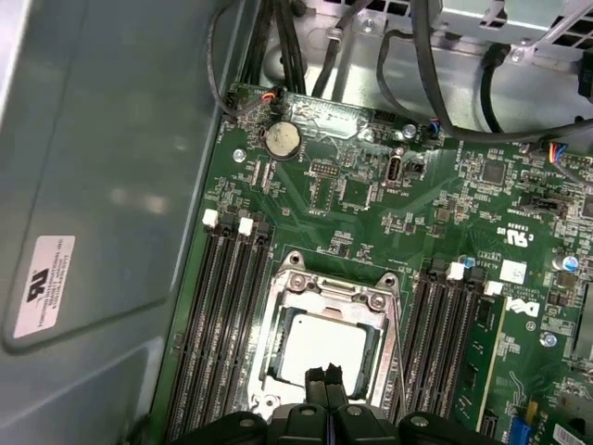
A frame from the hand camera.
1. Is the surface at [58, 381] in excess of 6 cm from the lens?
yes
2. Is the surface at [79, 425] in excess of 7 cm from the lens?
yes
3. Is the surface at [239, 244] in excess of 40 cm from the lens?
no
